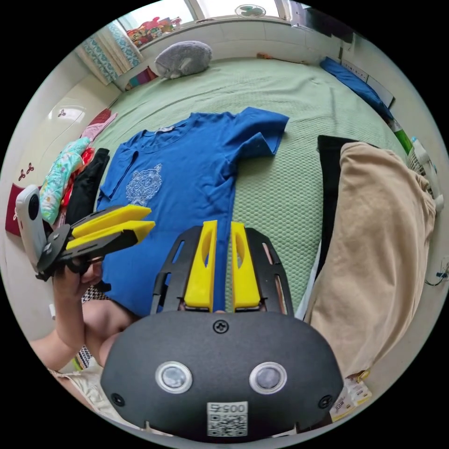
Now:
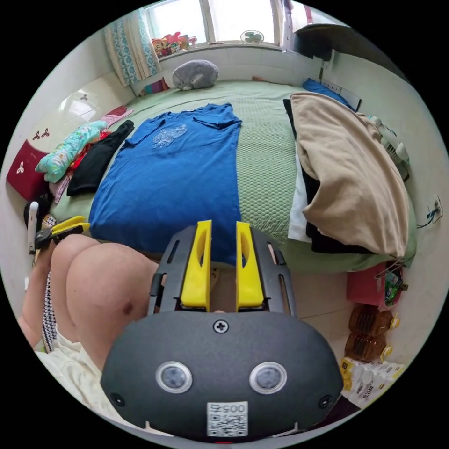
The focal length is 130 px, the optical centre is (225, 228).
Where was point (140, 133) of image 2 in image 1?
[114, 175]
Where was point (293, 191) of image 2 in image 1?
hidden
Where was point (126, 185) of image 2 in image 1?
[115, 269]
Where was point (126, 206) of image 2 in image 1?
[123, 295]
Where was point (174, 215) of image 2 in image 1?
hidden
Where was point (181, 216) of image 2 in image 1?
hidden
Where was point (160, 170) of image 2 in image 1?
[141, 262]
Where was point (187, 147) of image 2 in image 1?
[163, 226]
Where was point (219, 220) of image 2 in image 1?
hidden
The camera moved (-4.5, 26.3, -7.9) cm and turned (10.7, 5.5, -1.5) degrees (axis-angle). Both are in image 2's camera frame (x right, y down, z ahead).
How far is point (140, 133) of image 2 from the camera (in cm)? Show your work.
In image 1: (114, 175)
Lens distortion: too large to triangulate
Estimated depth ≈ 38.7 cm
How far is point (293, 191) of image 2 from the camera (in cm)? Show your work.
In image 1: hidden, so can't triangulate
Estimated depth ≈ 22.9 cm
